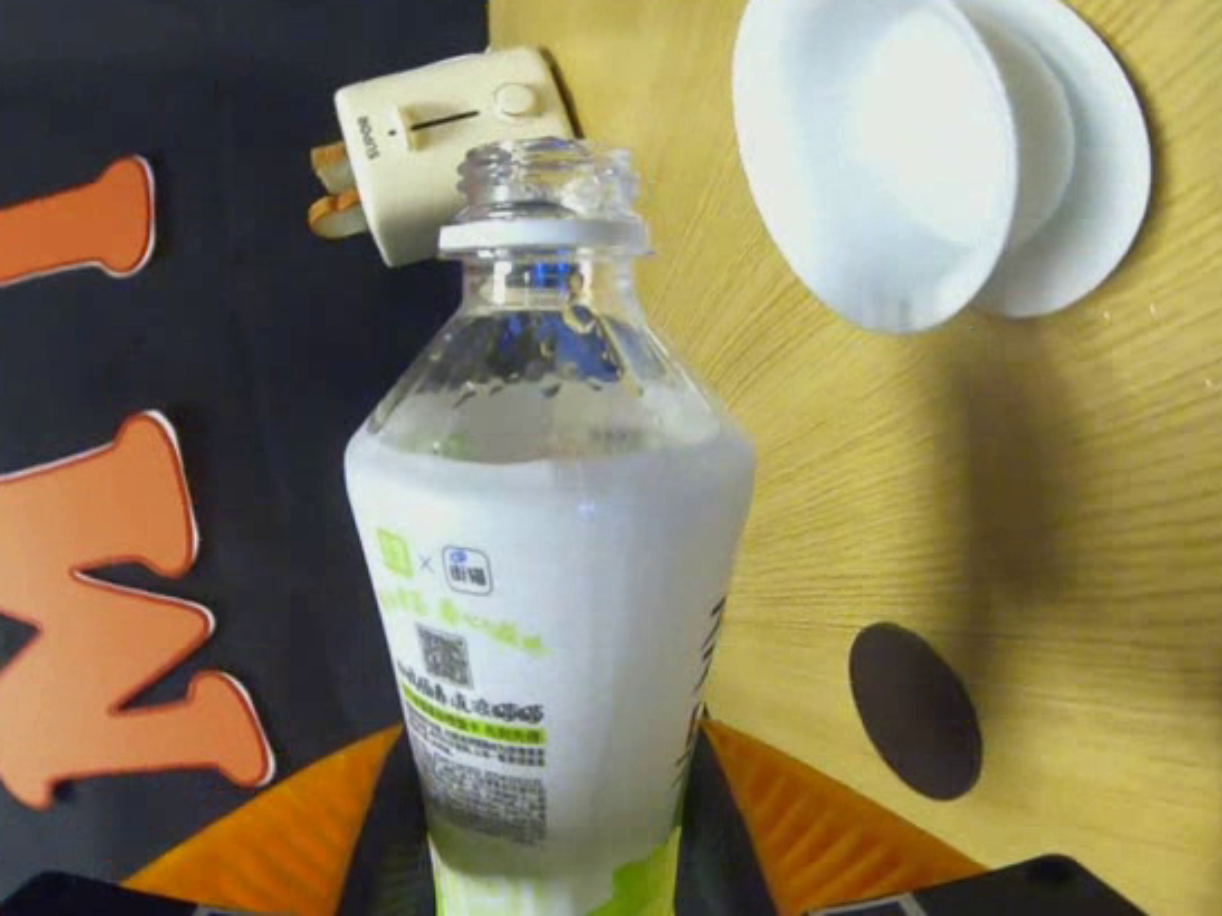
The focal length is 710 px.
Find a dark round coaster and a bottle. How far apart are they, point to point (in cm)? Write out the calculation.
Dark round coaster: pixel (903, 680), depth ≈ 24.1 cm
Bottle: pixel (546, 463), depth ≈ 8.7 cm
Offset across the image ≈ 18.1 cm
Depth offset = 24.1 - 8.7 = 15.4 cm
Distance = √(offset across the image² + depth offset²) = √(18.1² + 15.4²) = 23.8 cm
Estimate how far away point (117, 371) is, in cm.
54.1
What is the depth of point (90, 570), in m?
0.506
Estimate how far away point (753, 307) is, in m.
0.295
